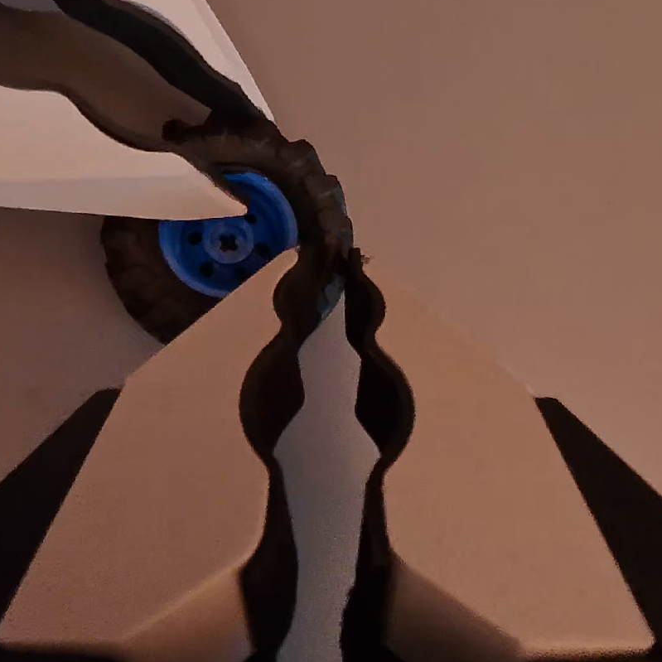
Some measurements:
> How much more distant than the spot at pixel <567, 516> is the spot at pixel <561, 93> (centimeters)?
Looks like 10.9 centimeters.
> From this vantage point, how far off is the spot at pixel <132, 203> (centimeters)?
It's roughly 13.2 centimeters from the lens.
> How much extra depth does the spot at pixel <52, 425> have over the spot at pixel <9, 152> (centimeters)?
It's 5.0 centimeters farther away.
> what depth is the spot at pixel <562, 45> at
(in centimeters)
Depth: 18.7 centimeters.
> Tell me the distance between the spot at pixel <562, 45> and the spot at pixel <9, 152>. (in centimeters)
About 14.9 centimeters apart.
